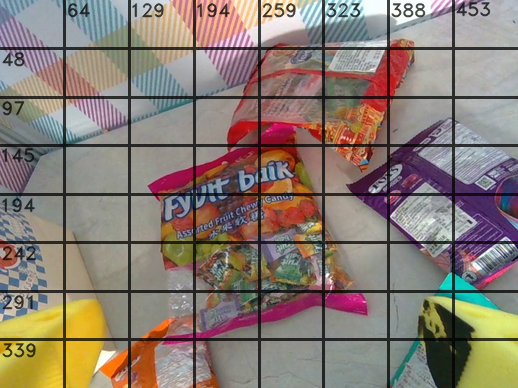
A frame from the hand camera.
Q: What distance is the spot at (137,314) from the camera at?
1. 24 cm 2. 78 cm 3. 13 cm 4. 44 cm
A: 4.
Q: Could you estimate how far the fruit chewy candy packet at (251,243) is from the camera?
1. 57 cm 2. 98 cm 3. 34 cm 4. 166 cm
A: 3.
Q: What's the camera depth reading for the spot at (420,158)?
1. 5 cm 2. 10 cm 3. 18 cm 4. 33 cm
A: 4.
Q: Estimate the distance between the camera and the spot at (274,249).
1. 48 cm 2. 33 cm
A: 2.
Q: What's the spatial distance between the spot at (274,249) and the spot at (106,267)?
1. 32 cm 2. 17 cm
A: 1.
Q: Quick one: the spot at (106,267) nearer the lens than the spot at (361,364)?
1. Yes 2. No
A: 2.
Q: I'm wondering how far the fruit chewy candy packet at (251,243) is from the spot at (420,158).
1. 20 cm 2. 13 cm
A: 1.
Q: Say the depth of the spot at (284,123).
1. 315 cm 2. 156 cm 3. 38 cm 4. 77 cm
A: 3.
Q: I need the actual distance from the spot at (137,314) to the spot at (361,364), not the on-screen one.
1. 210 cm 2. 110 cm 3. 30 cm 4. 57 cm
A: 3.
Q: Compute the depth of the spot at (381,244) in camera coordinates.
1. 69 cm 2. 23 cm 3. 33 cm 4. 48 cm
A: 3.
